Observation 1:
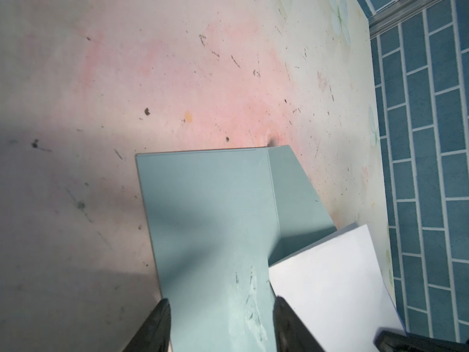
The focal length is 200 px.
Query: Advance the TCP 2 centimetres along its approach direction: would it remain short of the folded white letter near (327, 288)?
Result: Yes
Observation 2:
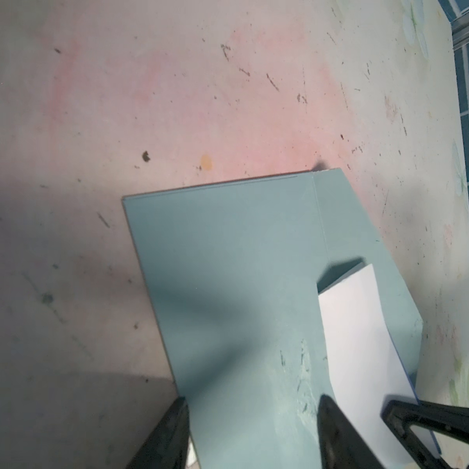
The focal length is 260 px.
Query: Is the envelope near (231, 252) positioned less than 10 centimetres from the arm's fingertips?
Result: Yes
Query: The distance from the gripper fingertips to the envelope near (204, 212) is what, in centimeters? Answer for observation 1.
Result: Roughly 5.0 centimetres
